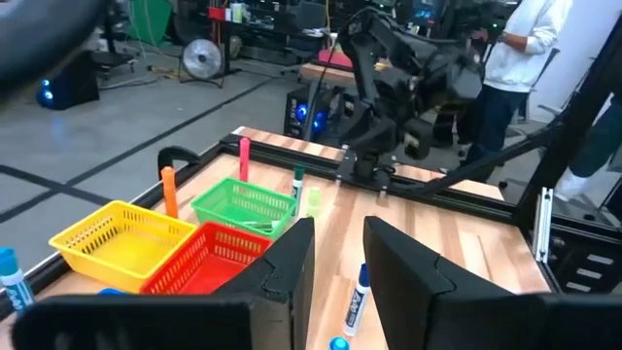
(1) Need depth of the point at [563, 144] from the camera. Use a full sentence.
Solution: From where the picture was taken, the point at [563, 144] is about 1.9 ft away.
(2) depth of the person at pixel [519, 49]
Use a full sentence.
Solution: In this image, the depth of the person at pixel [519, 49] is roughly 5.7 ft.
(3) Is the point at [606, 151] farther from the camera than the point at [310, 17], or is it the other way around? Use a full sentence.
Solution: Of the point at [606, 151] and the point at [310, 17], the more remote from the camera is the point at [310, 17].
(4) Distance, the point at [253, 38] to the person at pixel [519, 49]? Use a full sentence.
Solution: The Euclidean distance from the point at [253, 38] to the person at pixel [519, 49] measures 13.6 ft.
